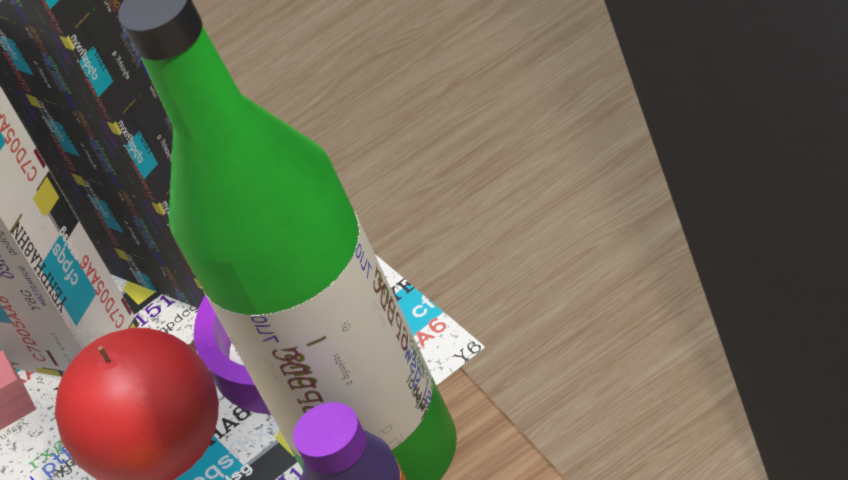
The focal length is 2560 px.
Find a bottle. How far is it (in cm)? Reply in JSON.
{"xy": [284, 252], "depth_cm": 109.3}
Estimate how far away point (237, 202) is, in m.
1.081
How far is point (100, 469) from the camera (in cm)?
123.9
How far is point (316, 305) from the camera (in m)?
1.119
